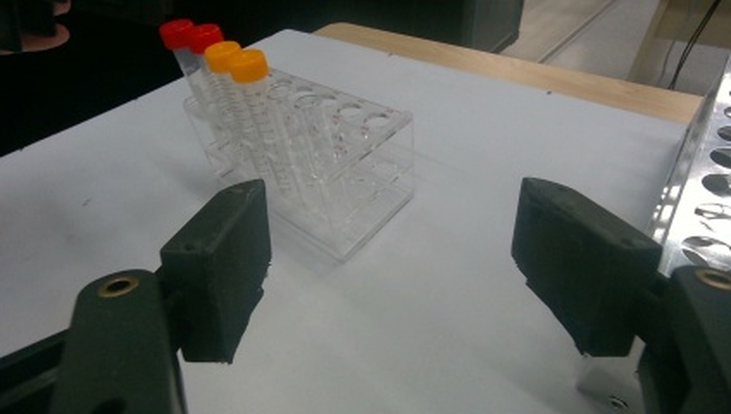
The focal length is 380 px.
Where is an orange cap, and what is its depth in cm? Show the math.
Position in the image: (247, 64)
Edge pixels: (228, 65), (268, 65)
Span in pixels = 268 − 228 = 40 px
Actual span ≈ 2.1 cm
Depth = focal length × actual span / span in pixels = 380 × 2.1 / 40 = 19.9 cm
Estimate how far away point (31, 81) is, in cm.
61.6
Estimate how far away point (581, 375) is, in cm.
17.8
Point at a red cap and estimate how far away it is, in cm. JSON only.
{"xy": [173, 30], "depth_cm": 23.1}
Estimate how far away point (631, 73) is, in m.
1.353
